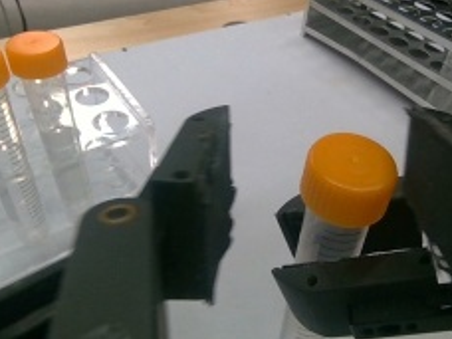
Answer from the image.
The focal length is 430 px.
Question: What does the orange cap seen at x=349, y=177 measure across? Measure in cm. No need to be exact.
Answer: around 2 cm

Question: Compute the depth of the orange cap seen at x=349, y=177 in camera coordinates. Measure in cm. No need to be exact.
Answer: around 9 cm

